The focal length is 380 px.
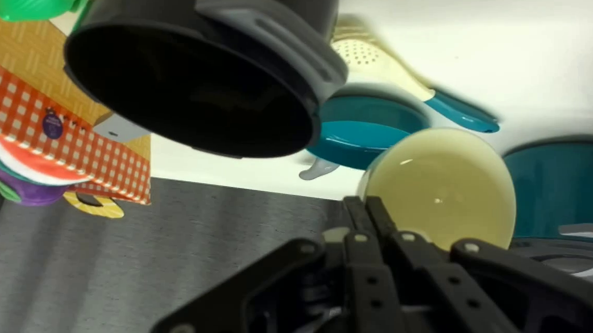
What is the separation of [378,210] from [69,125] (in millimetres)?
260

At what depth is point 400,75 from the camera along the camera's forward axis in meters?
0.262

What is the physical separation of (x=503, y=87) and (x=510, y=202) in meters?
0.113

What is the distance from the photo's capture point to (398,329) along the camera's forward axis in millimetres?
78

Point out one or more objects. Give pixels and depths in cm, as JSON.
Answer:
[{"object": "teal handle", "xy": [462, 111], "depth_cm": 28.4}, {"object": "white counter", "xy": [475, 16], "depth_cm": 21.1}, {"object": "deep black round pot", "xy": [148, 8], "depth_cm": 12.5}, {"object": "cream-yellow round bowl", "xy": [444, 187], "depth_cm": 18.9}, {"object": "shallow teal pan", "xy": [366, 134], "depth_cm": 35.1}, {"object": "teal round vessel", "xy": [568, 187], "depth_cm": 28.9}]

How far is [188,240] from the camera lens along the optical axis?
1.117 meters

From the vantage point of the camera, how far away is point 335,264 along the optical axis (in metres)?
0.122

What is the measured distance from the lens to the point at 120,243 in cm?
115.0

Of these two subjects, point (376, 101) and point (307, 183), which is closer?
point (376, 101)

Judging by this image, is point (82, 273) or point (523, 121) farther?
point (82, 273)

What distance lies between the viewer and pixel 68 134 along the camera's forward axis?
294 millimetres

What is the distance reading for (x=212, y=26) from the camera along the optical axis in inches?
5.05

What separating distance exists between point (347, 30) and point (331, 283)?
166mm

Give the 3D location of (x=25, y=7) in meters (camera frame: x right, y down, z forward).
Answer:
(-0.146, -0.086, 0.204)

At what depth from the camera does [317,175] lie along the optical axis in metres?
0.433

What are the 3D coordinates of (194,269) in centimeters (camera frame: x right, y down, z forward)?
(-29.1, 29.6, 107.8)

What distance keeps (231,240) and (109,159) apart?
2.617 ft

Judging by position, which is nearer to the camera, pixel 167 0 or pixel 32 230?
pixel 167 0
